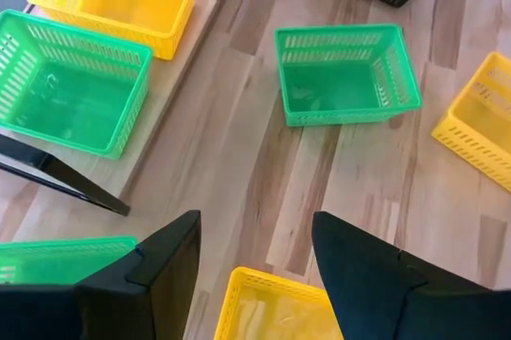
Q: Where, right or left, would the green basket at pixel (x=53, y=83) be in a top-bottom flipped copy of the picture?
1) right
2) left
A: 2
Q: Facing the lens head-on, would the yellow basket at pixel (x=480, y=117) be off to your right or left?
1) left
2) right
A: 1
